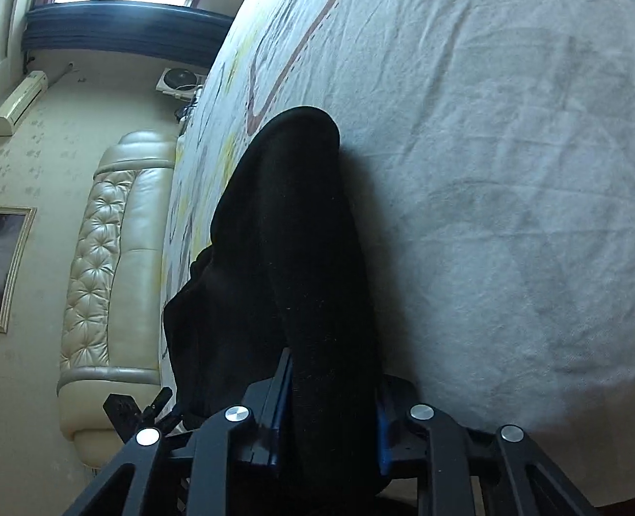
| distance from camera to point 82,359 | 97 cm |
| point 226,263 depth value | 18 cm |
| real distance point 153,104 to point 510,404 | 287 cm |
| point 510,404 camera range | 6 cm |
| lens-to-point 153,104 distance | 209 cm |
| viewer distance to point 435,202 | 9 cm |
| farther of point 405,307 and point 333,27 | Point 333,27 |
